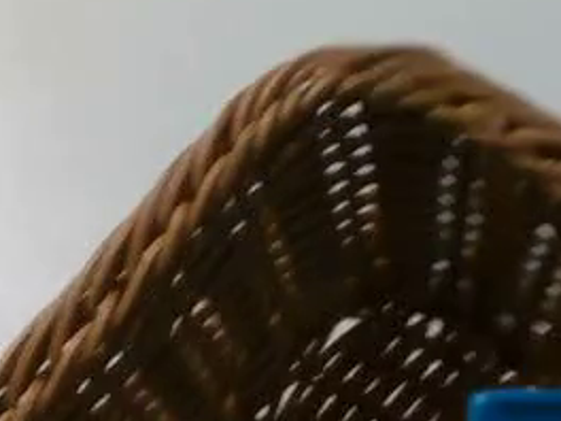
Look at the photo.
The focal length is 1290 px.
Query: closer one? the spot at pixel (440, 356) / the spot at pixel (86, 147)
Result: spot at pixel (440, 356)
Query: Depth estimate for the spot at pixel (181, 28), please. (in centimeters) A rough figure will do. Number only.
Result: 57
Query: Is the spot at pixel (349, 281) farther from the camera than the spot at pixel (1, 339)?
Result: No
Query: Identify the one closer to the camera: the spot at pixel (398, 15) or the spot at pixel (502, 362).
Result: spot at pixel (502, 362)
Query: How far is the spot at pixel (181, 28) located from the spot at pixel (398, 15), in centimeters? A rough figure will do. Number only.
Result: 9
